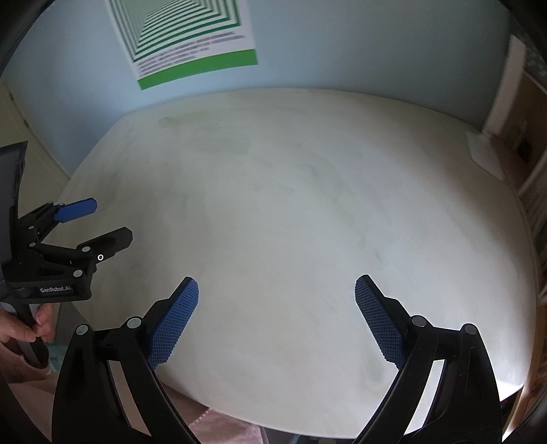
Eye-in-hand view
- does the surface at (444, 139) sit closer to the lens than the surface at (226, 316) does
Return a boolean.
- False
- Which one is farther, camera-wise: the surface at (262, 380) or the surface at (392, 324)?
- The surface at (262, 380)
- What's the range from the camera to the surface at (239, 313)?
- About 21.6 centimeters
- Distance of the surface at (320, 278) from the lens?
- About 22.5 centimeters
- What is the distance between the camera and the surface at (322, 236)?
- About 25.1 centimeters
